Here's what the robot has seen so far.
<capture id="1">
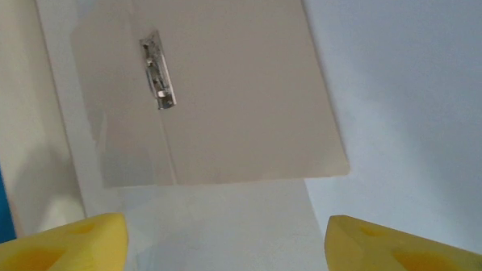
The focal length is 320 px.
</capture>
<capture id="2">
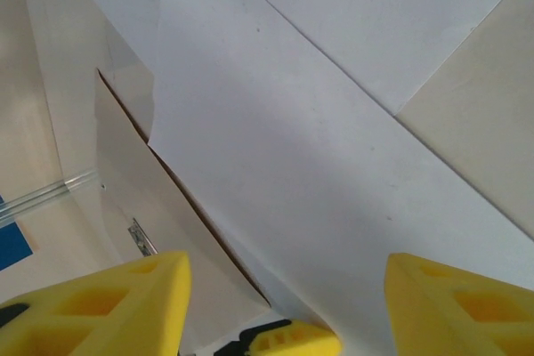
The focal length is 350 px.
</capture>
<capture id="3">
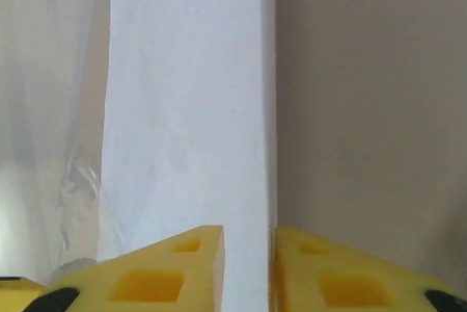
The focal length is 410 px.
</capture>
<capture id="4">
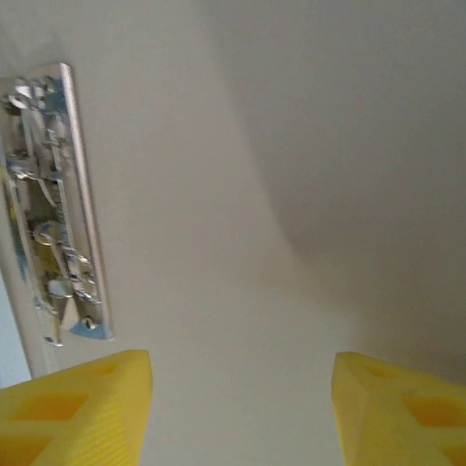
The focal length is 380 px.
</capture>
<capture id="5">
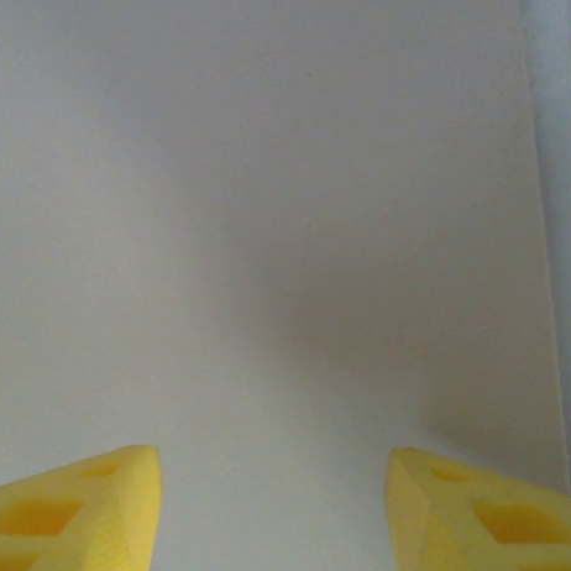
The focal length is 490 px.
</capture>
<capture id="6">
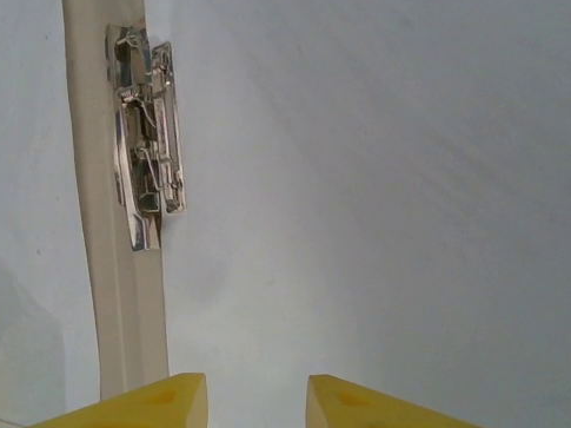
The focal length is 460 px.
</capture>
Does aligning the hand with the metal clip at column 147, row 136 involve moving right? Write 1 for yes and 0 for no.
0

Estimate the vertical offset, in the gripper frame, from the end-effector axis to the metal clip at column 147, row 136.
1.8 centimetres up.

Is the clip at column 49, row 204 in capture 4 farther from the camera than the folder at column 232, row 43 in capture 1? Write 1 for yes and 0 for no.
0

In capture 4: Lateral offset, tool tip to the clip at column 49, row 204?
7.9 centimetres left.

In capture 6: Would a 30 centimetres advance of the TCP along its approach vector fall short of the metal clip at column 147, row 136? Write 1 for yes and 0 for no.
0

